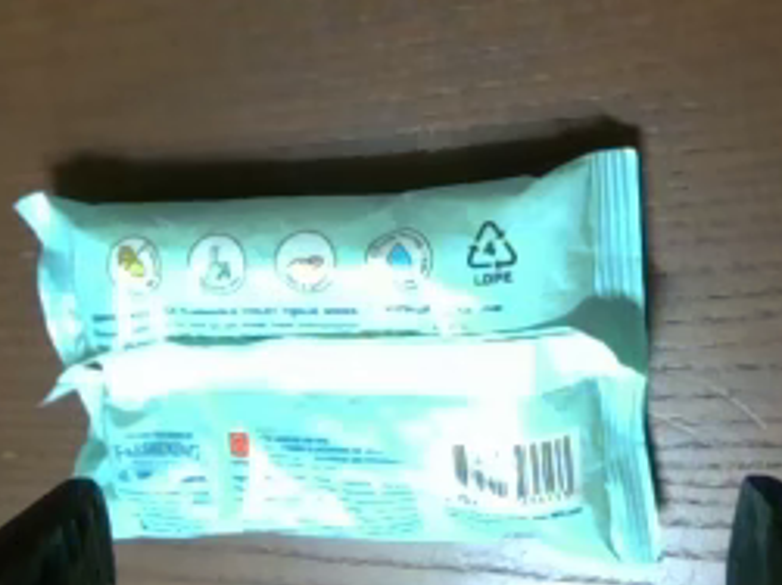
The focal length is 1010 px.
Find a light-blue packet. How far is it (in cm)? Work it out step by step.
Position in the image: (359, 359)
Endpoints: (60, 383), (641, 354)
Size in the image = √((641 - 60)² + (383 - 354)²) = 582 px
True size ≈ 12.6 cm
Depth = focal length · true size / size in the image = 1010 · 12.6 / 582 = 21.9 cm
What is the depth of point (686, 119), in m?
0.20
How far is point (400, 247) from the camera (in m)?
0.20
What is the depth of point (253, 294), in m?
0.20
